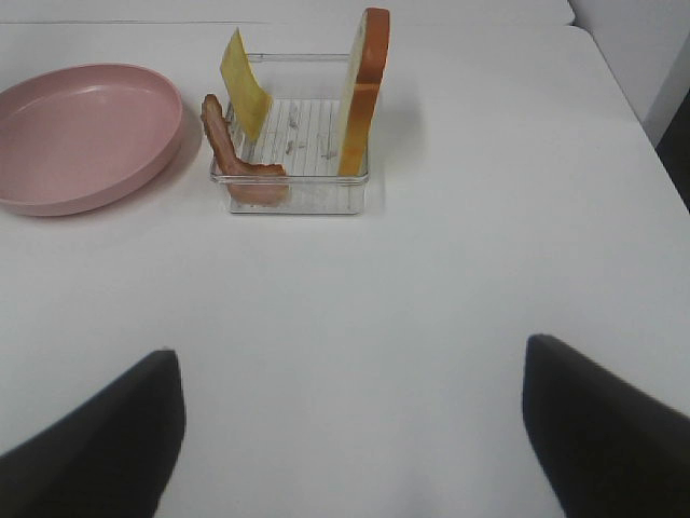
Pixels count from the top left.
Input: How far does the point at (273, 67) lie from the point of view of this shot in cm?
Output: 56.5 cm.
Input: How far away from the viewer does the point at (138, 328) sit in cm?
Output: 40.5 cm.
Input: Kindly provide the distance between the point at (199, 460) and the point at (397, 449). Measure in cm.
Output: 12.5 cm.
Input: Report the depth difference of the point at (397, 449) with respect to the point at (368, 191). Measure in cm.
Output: -15.4 cm.
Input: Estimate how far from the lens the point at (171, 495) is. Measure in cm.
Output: 32.9 cm.
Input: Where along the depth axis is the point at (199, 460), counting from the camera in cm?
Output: 34.2 cm.
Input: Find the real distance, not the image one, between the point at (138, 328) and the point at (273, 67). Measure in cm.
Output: 30.4 cm.
